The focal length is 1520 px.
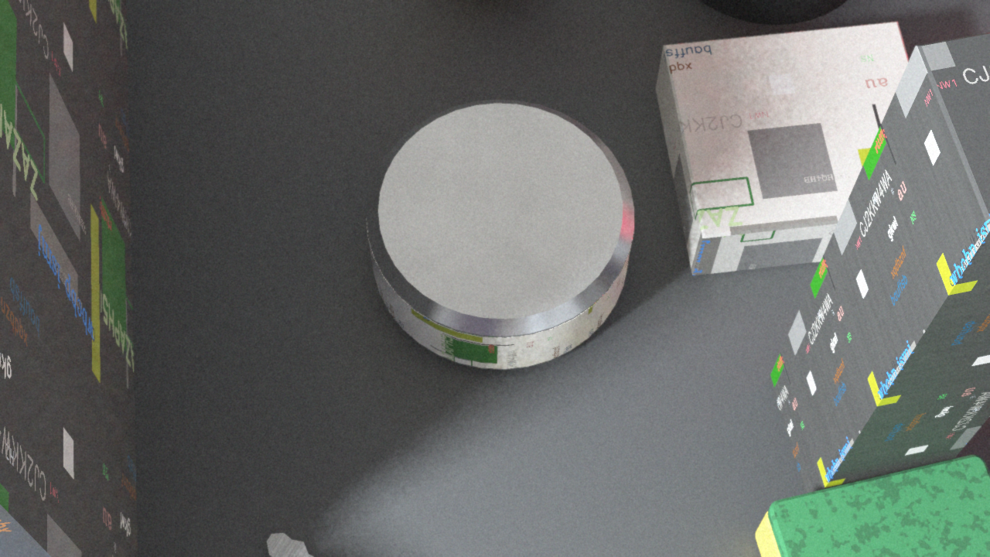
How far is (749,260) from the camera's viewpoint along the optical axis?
1.639ft

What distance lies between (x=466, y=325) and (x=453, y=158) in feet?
0.188

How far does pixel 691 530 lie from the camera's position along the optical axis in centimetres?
46.8

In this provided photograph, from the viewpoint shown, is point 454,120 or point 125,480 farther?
point 454,120

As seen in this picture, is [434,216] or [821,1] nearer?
[434,216]

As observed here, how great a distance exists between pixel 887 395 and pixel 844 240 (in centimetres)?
4.1

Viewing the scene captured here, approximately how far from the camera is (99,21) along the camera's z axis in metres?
0.496

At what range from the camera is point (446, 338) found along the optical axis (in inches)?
18.61

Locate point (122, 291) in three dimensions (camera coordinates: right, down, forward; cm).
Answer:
(-11.9, 0.4, 48.5)

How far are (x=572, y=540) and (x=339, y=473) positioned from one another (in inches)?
2.98

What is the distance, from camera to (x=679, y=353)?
49.4 centimetres

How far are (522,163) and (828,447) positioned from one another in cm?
13.1

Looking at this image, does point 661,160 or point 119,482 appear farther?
point 661,160

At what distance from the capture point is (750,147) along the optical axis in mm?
494

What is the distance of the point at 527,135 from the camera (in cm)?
48.9

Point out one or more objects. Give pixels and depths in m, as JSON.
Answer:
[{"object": "box", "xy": [773, 138], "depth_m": 0.496}]

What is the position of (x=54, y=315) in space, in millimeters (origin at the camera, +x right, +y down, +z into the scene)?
(-113, 9, 390)

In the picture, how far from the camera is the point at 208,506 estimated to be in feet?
1.546
